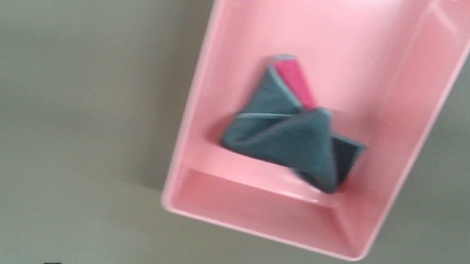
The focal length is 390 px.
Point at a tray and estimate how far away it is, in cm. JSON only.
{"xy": [379, 18], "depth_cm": 45.6}
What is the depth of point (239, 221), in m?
0.46
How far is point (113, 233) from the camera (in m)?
0.58
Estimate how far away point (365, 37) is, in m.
0.47
